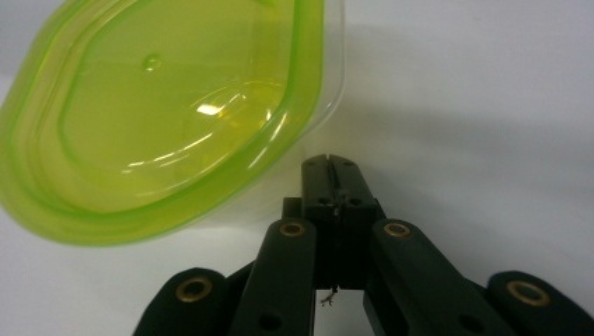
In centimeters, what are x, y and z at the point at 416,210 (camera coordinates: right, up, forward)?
(4.4, -1.6, 11.1)

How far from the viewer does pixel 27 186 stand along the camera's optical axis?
0.541 feet

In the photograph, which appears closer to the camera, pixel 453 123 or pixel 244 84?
pixel 453 123

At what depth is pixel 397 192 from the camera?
0.379 feet

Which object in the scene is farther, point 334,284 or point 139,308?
point 139,308

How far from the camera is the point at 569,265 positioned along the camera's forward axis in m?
0.094

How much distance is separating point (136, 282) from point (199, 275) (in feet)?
0.296

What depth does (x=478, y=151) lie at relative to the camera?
11.2 cm

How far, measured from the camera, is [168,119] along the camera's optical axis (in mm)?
153

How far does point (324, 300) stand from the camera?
0.088 m

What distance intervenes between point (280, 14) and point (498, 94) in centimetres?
10.6

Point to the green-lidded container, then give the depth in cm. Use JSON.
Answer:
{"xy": [164, 114], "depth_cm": 15.6}

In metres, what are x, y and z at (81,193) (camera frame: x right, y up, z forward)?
(-0.108, -0.013, 0.152)

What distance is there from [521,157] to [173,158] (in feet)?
0.458

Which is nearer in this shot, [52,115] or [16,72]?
[52,115]

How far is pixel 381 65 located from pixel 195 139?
0.297ft

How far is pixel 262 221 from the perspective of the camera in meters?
0.112

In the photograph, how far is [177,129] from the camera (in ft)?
0.483
